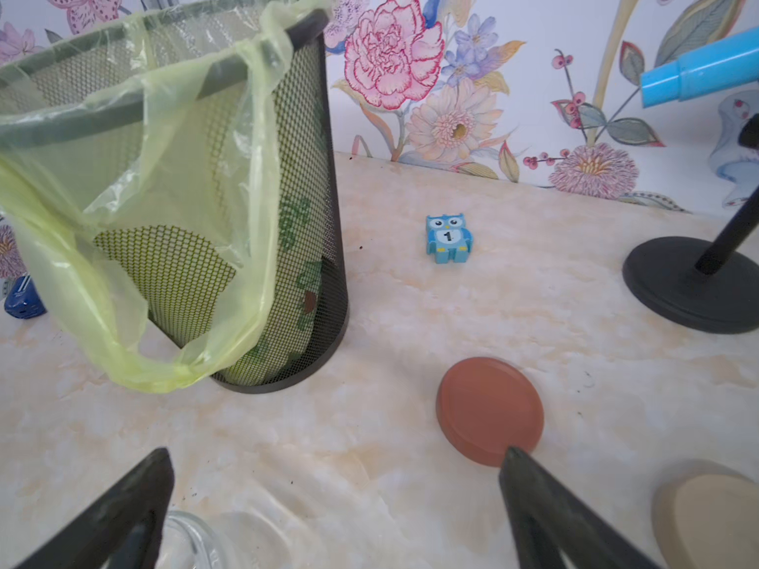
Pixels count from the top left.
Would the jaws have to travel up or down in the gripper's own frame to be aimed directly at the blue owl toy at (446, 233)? down
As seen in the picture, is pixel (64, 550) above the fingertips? no
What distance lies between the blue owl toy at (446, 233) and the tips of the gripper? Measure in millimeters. 371 millimeters
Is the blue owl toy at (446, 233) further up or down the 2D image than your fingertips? up
